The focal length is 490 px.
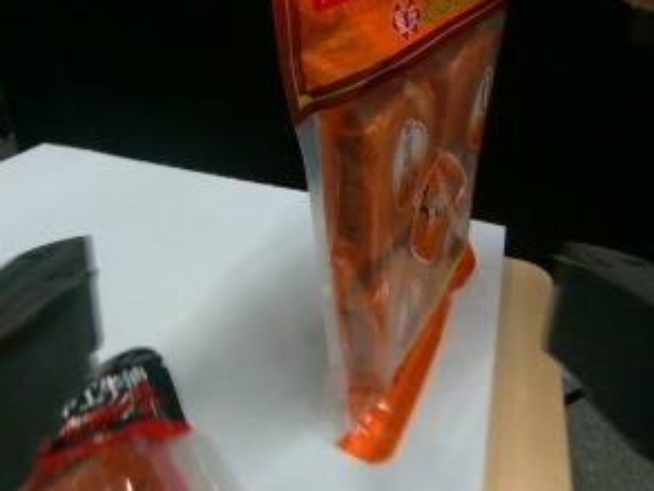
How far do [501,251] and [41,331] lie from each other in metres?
0.363

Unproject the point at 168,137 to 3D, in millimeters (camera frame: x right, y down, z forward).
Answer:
(-406, -278, 1206)

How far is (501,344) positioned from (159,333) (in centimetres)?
21.3

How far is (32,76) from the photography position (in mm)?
1246

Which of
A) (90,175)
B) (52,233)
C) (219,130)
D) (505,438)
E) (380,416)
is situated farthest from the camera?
(219,130)

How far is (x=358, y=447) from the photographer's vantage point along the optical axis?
224mm

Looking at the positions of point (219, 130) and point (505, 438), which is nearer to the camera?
point (505, 438)

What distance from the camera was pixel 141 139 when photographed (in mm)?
1253

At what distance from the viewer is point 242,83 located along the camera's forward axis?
1.036 meters

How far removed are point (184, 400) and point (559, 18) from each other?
30.98 inches

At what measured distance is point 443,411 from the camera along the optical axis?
0.815 ft

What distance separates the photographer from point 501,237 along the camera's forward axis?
0.402 meters

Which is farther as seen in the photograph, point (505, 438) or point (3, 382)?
point (505, 438)

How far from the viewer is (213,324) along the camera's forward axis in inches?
11.46

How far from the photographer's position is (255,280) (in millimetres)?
334

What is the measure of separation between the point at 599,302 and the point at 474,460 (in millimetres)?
170

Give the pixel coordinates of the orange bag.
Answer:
[396, 199]

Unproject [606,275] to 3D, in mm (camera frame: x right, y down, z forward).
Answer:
(44, 5, 81)
